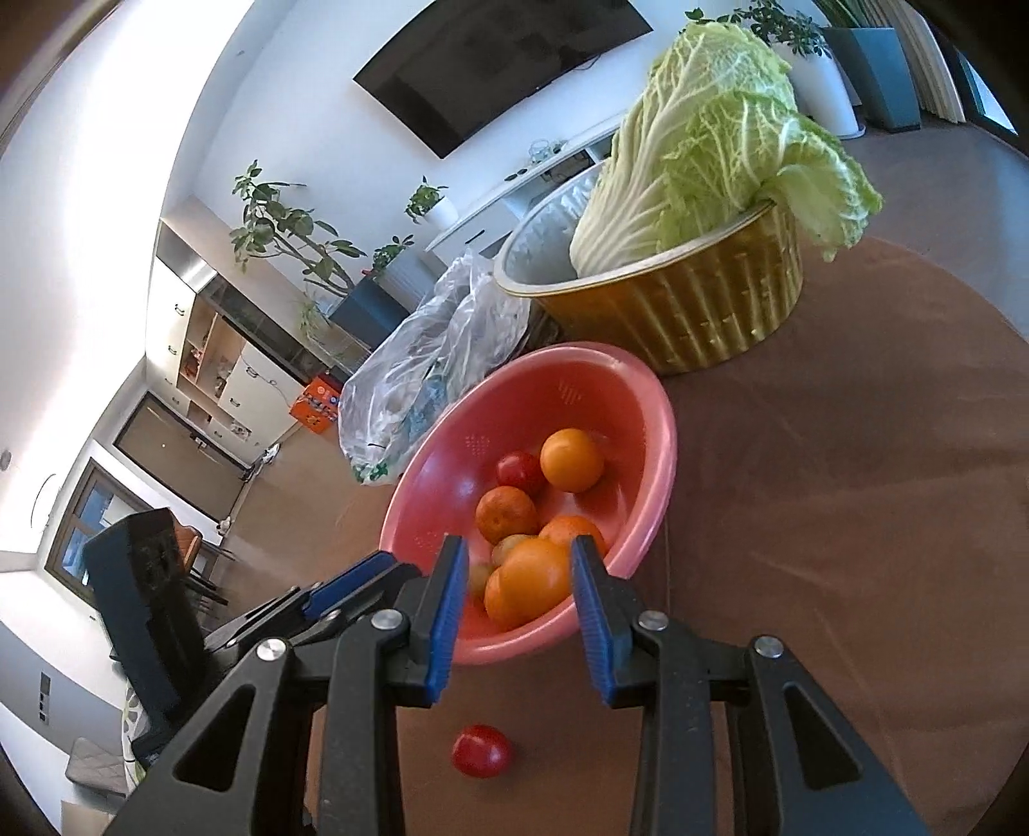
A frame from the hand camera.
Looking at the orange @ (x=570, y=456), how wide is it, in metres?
About 0.034 m
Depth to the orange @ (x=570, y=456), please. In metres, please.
About 0.221 m
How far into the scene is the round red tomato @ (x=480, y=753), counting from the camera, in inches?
About 5.9 in
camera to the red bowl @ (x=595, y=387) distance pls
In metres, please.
About 0.223 m
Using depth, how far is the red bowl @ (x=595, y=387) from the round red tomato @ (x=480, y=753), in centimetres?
About 20.8 cm
